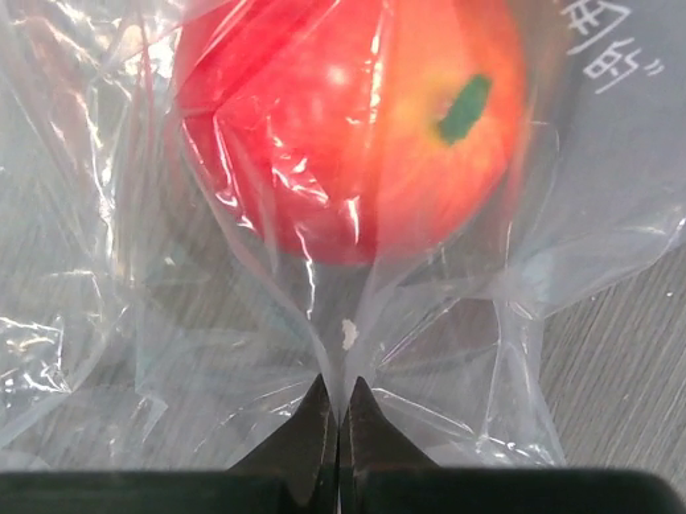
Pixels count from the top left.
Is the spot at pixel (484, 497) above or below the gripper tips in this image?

In the image, the spot at pixel (484, 497) is below the gripper tips.

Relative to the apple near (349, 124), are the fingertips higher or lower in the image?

In the image, the fingertips appear lower than the apple near (349, 124).

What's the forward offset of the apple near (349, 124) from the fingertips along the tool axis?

About 7.0cm, forward only.

